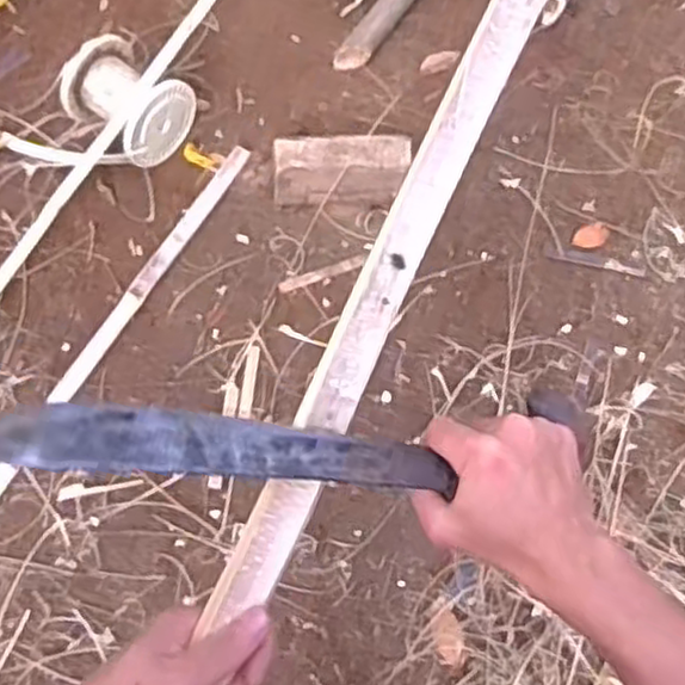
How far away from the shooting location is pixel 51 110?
1872mm

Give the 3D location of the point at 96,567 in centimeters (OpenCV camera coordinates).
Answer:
(-44.1, 40.3, 151.5)

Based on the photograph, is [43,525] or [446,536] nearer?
[446,536]

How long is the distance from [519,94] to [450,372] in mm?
678

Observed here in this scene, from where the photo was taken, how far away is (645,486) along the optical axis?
61.59 inches

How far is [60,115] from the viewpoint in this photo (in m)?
1.87

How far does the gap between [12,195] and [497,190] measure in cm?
104.0

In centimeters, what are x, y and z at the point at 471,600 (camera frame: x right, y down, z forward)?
(22.7, 45.2, 146.9)

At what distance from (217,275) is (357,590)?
691 millimetres

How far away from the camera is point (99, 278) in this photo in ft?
5.74

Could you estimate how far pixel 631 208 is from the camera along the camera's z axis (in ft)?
6.03

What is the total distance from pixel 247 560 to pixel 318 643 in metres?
1.08

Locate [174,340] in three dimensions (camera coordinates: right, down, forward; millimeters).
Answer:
(-336, -3, 1706)

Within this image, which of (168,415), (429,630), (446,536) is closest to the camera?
(168,415)

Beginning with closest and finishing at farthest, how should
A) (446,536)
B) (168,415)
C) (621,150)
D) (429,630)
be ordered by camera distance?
(168,415), (446,536), (429,630), (621,150)

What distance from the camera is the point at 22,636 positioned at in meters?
1.47

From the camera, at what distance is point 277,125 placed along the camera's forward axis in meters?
1.91

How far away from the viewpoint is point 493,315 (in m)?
1.72

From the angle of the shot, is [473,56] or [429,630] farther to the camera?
[429,630]

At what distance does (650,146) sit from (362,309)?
5.266 feet

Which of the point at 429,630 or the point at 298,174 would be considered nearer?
the point at 429,630

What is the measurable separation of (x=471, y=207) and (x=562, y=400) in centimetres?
130.1

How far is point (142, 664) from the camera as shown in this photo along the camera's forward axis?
0.43 metres
